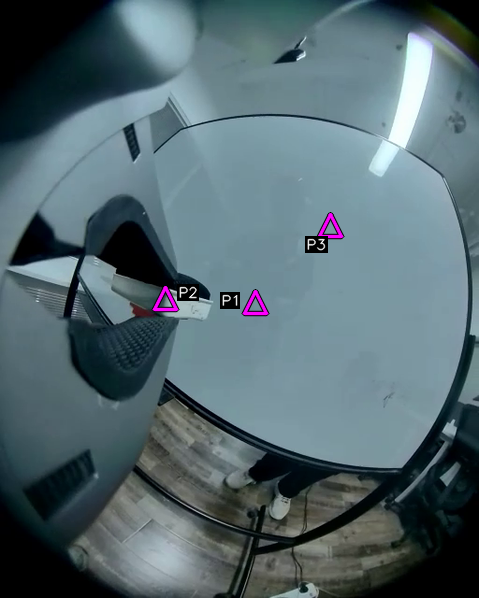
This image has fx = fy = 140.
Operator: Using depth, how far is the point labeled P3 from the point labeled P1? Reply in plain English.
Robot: I get 14.7 centimeters.
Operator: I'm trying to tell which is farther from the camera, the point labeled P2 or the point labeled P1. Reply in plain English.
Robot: Farther: the point labeled P1
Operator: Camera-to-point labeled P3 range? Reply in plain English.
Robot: About 16.1 centimeters from the camera.
